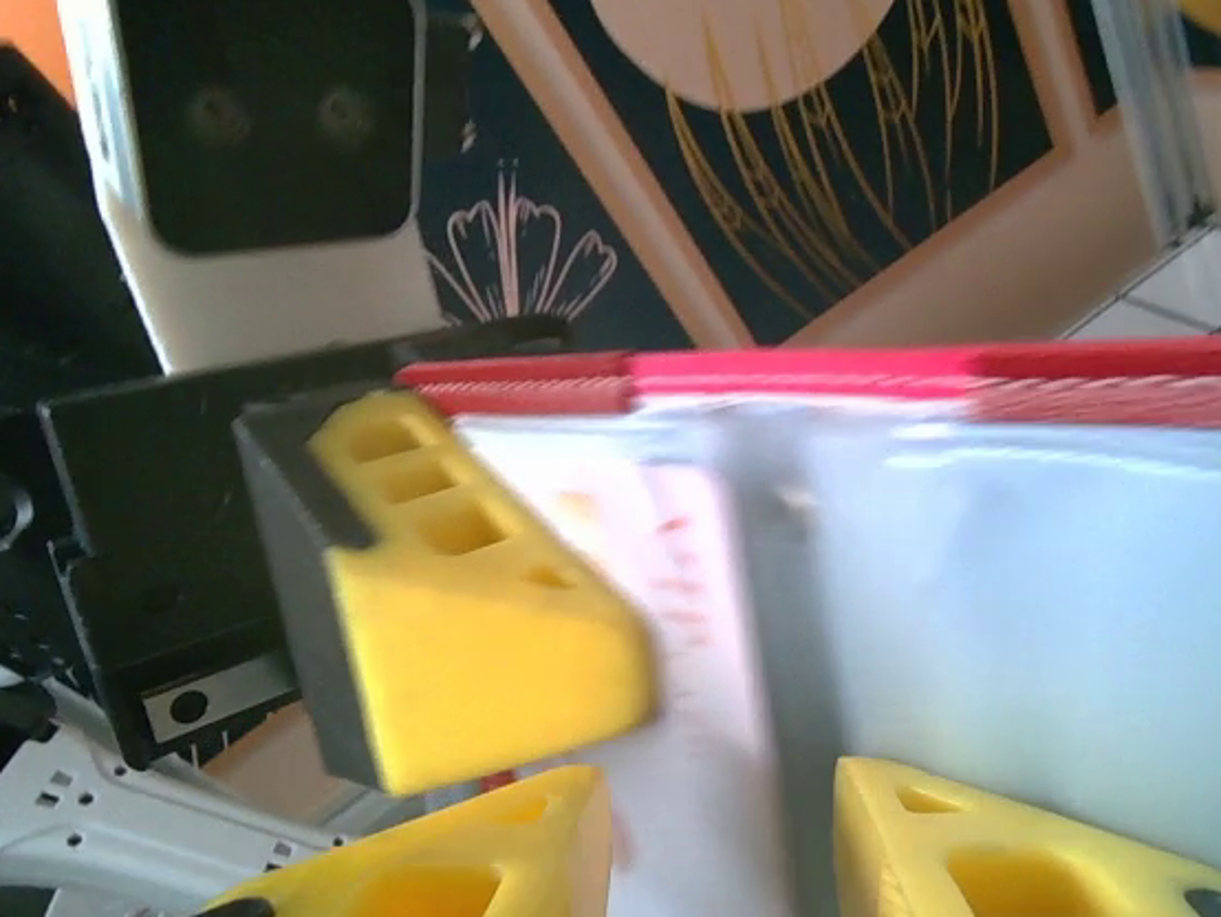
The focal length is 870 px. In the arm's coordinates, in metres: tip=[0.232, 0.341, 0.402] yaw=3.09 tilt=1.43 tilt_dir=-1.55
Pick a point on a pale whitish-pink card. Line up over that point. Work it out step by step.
Pale whitish-pink card: pixel (697, 896)
Where the gripper would land: (743, 832)
Error right in the picture ≈ -0.013 m
Error up in the picture ≈ 0.003 m
Picture right, in the arm's axes = (cos(yaw), sin(yaw)) = (cos(3.09), sin(3.09)) = (-0.999, 0.052)
Picture up, in the arm's axes = (-sin(yaw), cos(yaw)) = (-0.052, -0.999)
Move = error right × picture right + error up × picture up = -0.013 × (-0.999, 0.052) + 0.003 × (-0.052, -0.999) = (0.013, -0.004) m
Goal = tip + move = (0.232, 0.341) + (0.013, -0.004) = (0.245, 0.337) m
Length of the move = √(0.013² + (-0.004)²) = 0.014 m
Lined up already (within 0.02 m)? 0.014 < 0.02, so yes
